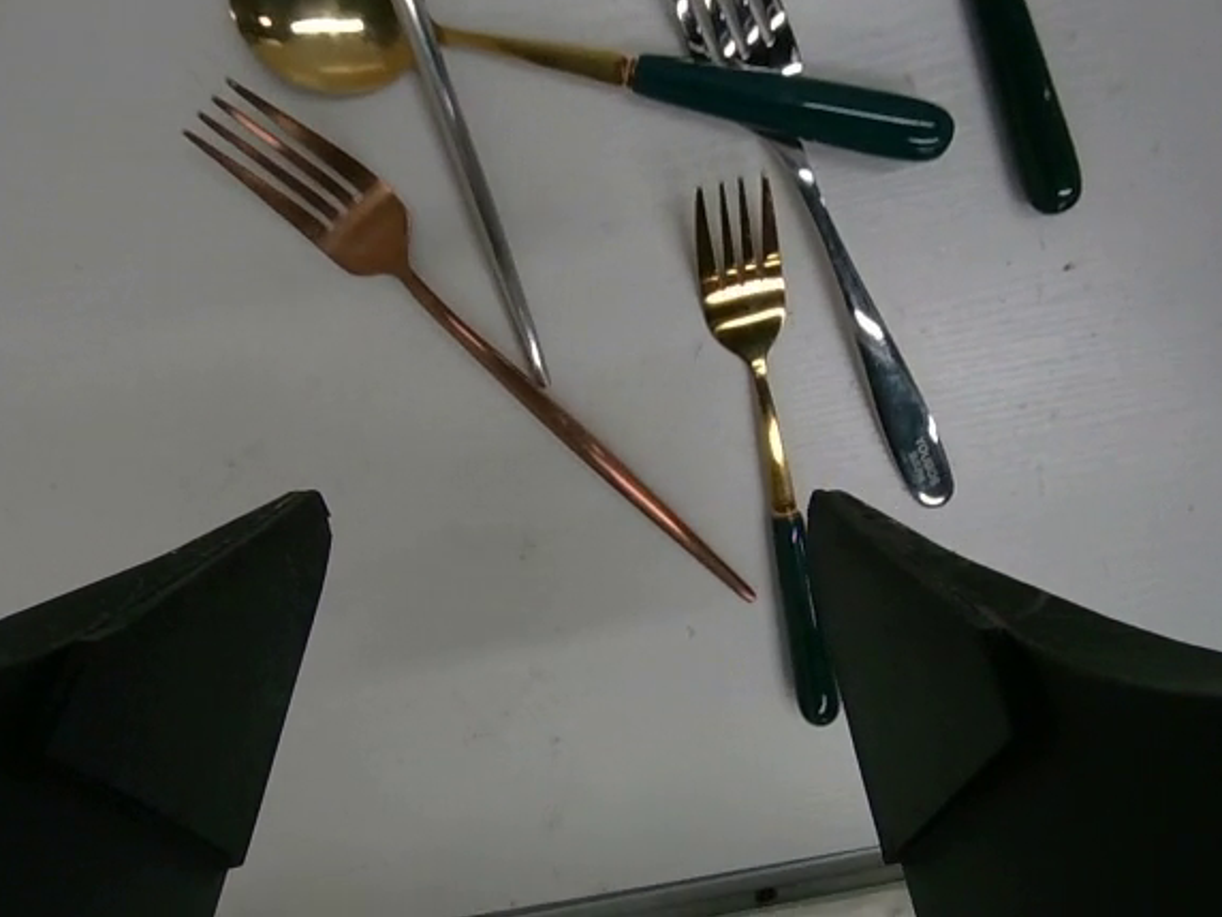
**In this photo, which edge of the spoon @ (x=315, y=16) faces toward the teal handle @ (x=840, y=116): left or right? Answer in JSON.**
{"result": "right"}

**In a Cartesian frame with y pointing up over the image, would subtracting the y of the gold fork @ (x=742, y=289) from the y of the spoon @ (x=315, y=16) give a positive or negative number? Answer in JSON.**
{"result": "positive"}

**If the spoon @ (x=315, y=16) tows the gold fork @ (x=742, y=289) behind it, which way is the pair heading in the image, right or left? Answer in JSON.**
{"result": "left"}

**Which way should the camera pan to bring the teal handle @ (x=840, y=116) to the centre of the view, right or left? Answer in JSON.**
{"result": "right"}

